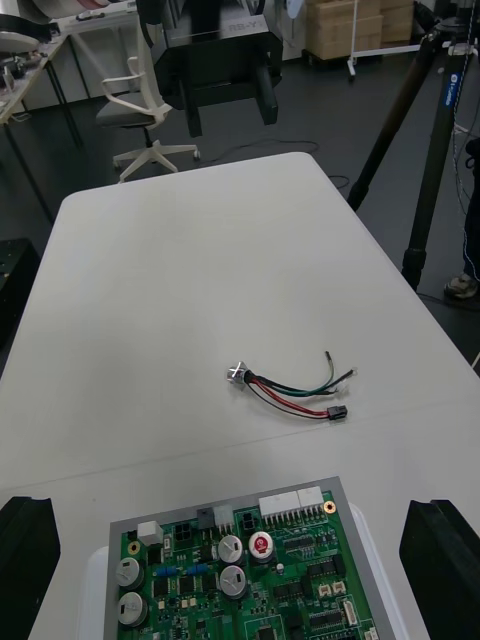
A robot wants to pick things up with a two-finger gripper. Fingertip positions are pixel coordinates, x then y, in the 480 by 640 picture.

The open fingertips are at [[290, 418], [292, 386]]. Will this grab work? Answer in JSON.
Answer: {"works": true}

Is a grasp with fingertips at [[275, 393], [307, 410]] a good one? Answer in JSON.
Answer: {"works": false, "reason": "too_narrow"}

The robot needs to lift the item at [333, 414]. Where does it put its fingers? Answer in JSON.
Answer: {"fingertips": [[260, 406], [270, 376]]}

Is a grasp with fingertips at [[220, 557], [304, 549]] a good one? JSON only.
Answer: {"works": false, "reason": "blocked"}

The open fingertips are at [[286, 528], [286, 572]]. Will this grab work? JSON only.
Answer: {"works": false, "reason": "slips"}

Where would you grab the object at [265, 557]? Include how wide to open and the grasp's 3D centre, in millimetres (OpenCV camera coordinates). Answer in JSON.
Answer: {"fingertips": [[258, 517], [265, 586]], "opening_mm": 46, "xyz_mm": [20, 168, 286]}

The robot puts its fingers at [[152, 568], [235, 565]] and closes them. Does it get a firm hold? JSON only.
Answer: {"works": false, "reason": "misses"}

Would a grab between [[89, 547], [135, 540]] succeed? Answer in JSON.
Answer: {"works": false, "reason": "misses"}

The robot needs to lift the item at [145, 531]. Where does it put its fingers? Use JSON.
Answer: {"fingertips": [[130, 539], [175, 532]]}

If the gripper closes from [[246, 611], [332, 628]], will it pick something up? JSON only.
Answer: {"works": false, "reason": "misses"}

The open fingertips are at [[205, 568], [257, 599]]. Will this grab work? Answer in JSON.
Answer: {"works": true}

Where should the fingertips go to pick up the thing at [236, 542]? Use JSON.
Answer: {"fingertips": [[215, 524], [252, 620]]}

